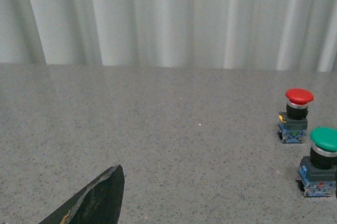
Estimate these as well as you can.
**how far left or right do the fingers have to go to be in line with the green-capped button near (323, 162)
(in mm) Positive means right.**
+119

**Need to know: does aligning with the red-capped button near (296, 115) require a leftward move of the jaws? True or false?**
False.

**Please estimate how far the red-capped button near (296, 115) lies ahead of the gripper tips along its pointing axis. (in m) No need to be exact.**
0.24

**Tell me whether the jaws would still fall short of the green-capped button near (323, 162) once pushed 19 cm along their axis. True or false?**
False.

